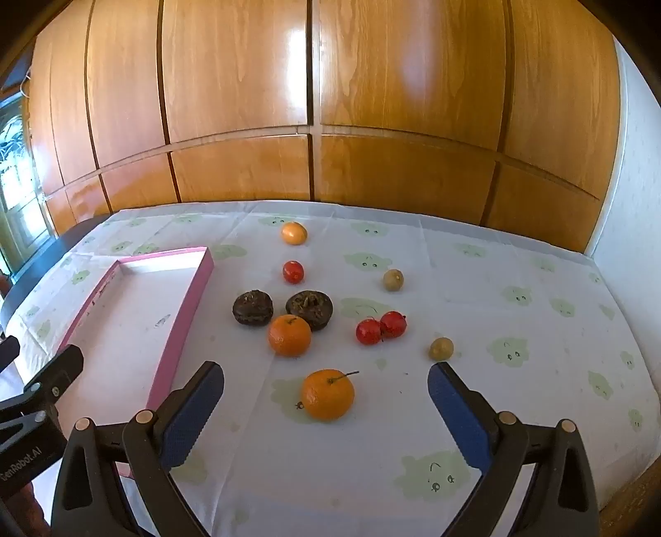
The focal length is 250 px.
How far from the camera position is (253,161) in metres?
0.49

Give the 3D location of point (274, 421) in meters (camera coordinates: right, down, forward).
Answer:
(-0.042, 0.110, 0.186)

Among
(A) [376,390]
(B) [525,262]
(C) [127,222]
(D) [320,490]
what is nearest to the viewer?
(D) [320,490]

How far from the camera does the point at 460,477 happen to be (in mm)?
140

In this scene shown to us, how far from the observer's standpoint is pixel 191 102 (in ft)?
1.32

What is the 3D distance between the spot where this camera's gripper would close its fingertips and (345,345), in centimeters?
12.3

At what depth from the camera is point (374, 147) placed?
0.43 metres

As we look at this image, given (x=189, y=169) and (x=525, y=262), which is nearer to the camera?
(x=525, y=262)

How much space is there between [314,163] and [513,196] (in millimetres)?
442

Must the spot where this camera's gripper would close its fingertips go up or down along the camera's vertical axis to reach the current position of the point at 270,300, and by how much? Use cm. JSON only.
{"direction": "up", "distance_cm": 2.3}

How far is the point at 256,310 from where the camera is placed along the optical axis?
10.08 inches

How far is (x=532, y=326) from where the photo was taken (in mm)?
258

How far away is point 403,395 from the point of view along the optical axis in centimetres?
20.5

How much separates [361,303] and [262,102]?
439 mm

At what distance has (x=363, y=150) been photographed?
443 mm

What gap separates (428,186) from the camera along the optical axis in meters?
0.46

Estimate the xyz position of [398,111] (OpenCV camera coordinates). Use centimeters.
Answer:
(13.5, -32.9, 37.4)

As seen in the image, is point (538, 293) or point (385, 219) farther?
point (385, 219)

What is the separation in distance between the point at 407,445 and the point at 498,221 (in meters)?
0.52

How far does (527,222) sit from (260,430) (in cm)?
64.3

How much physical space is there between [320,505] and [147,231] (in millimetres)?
574

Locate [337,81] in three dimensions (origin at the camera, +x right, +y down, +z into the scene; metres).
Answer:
(0.022, -0.384, 0.355)

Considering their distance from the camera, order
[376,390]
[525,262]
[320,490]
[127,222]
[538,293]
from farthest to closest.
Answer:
[127,222] → [525,262] → [538,293] → [376,390] → [320,490]

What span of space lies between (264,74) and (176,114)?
245 mm

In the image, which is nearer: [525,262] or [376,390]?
[376,390]

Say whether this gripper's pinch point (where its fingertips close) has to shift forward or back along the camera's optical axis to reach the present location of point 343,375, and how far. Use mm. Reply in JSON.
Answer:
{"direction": "forward", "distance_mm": 60}

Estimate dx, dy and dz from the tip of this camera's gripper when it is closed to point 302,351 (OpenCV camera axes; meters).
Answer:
(-0.022, 0.022, 0.099)
